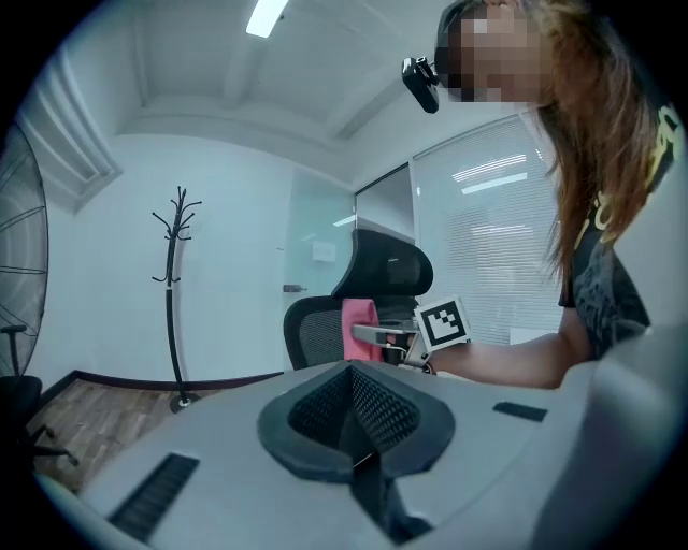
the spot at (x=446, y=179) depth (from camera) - 111.2 cm
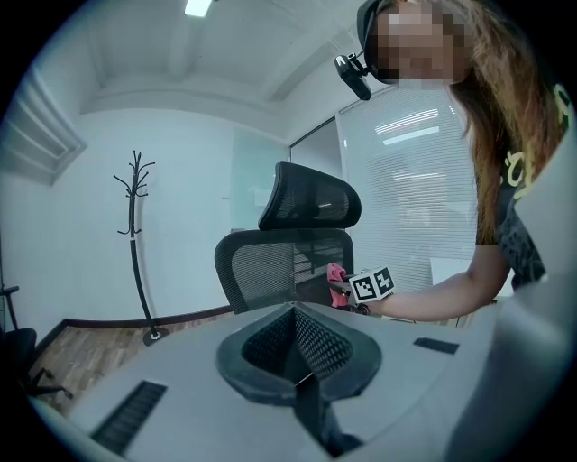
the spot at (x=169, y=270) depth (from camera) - 111.1 cm
